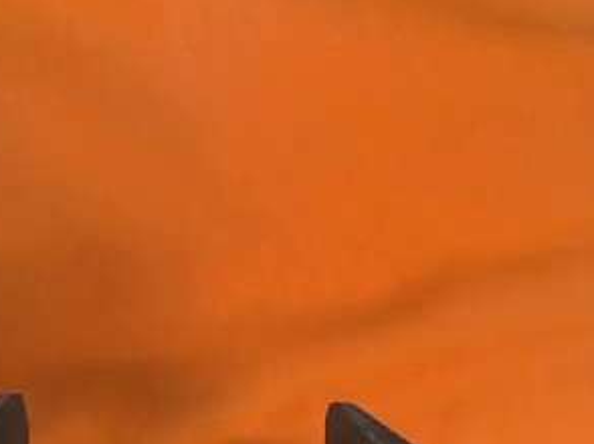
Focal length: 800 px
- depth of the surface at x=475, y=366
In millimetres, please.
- That's 230 millimetres.
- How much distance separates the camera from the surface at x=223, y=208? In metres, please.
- Depth: 0.193 metres.
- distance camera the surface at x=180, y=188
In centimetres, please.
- 18.8 centimetres or so.
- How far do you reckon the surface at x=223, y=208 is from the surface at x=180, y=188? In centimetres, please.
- That's roughly 1.2 centimetres.
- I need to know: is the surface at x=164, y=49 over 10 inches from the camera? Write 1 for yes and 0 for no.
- 0
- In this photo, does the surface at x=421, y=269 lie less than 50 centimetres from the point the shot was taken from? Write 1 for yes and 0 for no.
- 1
